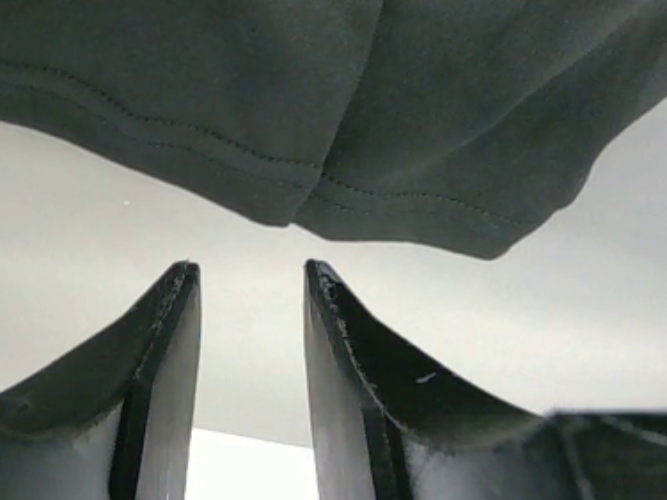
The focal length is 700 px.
> Is the black cloth at 360,2 less than 0.13 m from the gripper's fingertips? (yes/no)
Yes.
